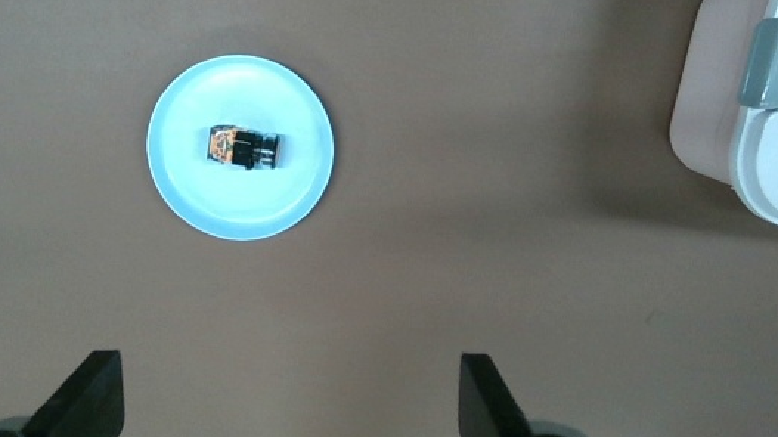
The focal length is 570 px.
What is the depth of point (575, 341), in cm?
61.7
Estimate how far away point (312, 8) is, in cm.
56.1
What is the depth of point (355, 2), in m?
0.559
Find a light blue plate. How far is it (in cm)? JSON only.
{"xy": [235, 202], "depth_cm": 59.3}
